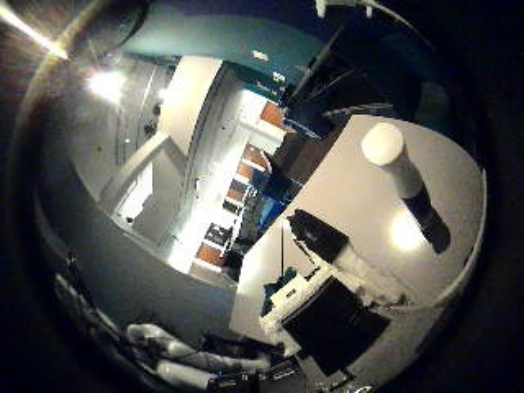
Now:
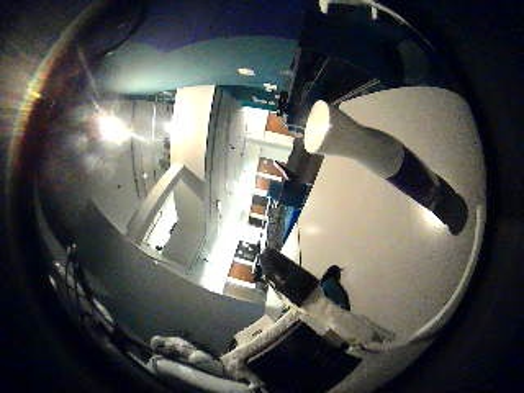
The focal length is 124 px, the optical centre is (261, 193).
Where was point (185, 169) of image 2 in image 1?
[170, 141]
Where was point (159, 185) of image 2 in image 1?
[140, 154]
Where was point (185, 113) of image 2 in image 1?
[184, 82]
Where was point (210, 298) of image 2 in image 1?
[177, 278]
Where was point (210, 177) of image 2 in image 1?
[194, 154]
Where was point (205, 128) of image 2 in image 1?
[201, 102]
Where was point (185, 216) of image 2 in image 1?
[161, 191]
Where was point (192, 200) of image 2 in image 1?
[170, 174]
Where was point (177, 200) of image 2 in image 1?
[155, 172]
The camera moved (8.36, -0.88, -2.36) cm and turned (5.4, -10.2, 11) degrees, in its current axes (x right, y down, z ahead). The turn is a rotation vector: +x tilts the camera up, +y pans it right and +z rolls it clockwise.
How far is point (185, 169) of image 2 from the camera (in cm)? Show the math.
Same point in image 1: (170, 141)
Lens distortion: too large to triangulate
Estimated depth ~ 361.7 cm
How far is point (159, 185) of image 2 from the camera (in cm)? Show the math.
Same point in image 1: (140, 154)
Lens distortion: too large to triangulate
Estimated depth ~ 296.3 cm
